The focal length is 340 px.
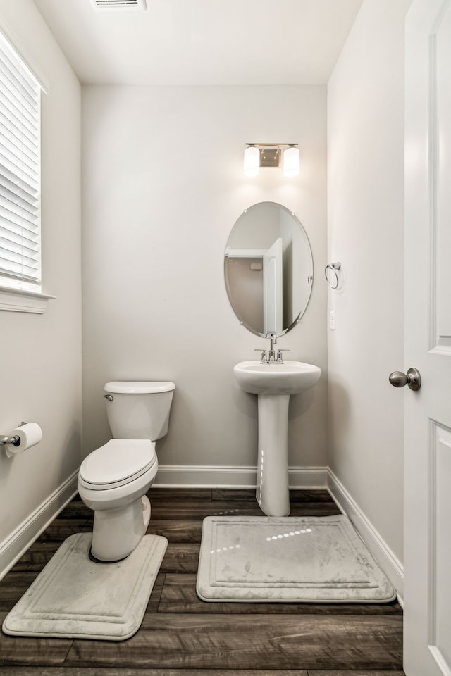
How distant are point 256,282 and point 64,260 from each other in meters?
1.14

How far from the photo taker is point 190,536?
1674 mm

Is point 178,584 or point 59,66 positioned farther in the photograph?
point 59,66

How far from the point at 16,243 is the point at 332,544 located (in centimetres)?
198

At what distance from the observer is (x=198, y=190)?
7.06 feet

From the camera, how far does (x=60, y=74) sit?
190 cm

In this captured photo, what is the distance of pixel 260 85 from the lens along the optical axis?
214cm

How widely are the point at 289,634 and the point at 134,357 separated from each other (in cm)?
157

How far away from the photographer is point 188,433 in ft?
7.20

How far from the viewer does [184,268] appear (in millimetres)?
2170

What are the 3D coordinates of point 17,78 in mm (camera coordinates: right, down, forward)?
(-925, -1157, 1530)

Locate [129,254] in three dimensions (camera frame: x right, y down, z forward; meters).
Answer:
(-0.61, -0.53, 2.17)

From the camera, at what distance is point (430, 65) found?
0.83 meters

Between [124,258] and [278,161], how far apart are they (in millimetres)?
1131

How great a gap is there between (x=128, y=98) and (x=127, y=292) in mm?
1207

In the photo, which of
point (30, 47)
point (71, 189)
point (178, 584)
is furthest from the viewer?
point (71, 189)

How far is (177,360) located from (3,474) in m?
1.07

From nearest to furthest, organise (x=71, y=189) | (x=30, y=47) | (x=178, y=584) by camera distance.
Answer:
(x=178, y=584) < (x=30, y=47) < (x=71, y=189)

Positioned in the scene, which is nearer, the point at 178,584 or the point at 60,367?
the point at 178,584

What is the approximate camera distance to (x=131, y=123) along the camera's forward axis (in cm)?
215

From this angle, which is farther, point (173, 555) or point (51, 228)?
point (51, 228)

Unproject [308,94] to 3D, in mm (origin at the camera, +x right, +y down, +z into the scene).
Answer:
(517, -1524, 2145)

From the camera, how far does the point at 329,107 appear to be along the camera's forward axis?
211 centimetres
